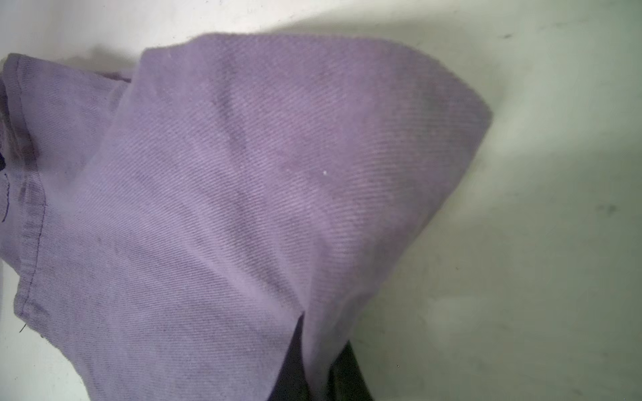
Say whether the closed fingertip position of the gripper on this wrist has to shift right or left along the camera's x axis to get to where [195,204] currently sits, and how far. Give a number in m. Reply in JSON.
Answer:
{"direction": "left", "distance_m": 0.052}

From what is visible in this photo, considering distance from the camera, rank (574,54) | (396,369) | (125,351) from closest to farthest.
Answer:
(574,54) → (396,369) → (125,351)

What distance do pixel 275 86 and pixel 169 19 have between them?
150 millimetres

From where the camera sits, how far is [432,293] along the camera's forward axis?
8.9 centimetres

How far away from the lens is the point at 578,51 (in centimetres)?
7.3

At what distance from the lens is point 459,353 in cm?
8.5

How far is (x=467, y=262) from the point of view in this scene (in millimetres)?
84

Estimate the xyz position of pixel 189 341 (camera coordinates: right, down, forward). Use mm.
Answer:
(-63, 65, 110)

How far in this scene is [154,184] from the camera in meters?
0.10

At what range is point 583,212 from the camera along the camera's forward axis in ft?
0.23

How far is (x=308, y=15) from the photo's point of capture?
0.10 m

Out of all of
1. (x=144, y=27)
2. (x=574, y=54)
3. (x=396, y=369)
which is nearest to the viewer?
(x=574, y=54)

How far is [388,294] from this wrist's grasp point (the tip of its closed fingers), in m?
0.03

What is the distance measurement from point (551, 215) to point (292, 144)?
89 mm

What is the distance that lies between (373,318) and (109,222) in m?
0.15

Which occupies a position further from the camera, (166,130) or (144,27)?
(144,27)

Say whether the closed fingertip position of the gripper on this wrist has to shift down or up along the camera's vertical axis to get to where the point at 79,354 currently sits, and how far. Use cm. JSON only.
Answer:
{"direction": "down", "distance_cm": 5.5}

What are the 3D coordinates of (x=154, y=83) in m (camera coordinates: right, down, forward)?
(-0.071, -0.046, 0.097)

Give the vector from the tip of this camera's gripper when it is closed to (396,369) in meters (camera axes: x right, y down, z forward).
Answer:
(0.032, 0.016, -0.001)

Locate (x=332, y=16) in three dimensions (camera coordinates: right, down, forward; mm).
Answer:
(6, -74, 98)

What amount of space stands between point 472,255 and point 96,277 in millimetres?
221

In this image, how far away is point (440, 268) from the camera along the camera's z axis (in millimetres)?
88

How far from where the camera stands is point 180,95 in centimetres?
8.9

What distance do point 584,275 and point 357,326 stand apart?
0.262ft

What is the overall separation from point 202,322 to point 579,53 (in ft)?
0.58

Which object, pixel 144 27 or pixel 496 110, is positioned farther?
pixel 144 27

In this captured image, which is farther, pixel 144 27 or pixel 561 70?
pixel 144 27
